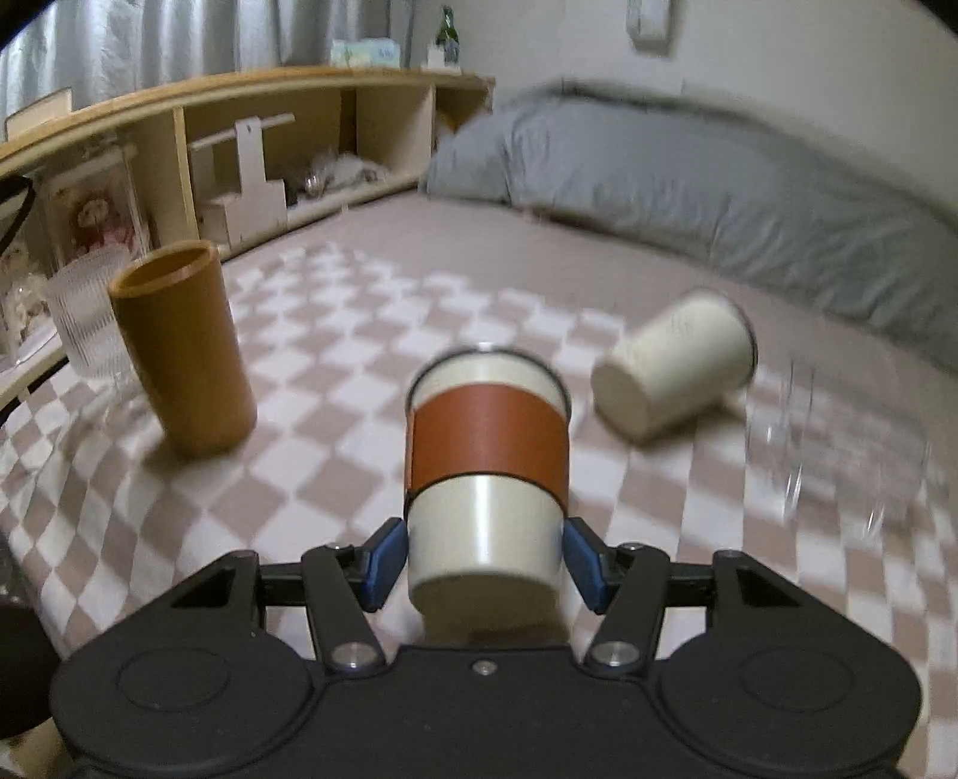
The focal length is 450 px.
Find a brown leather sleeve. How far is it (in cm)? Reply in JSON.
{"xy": [487, 458], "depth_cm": 13.4}
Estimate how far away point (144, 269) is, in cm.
19.9
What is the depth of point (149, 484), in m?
0.22
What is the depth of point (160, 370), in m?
0.20
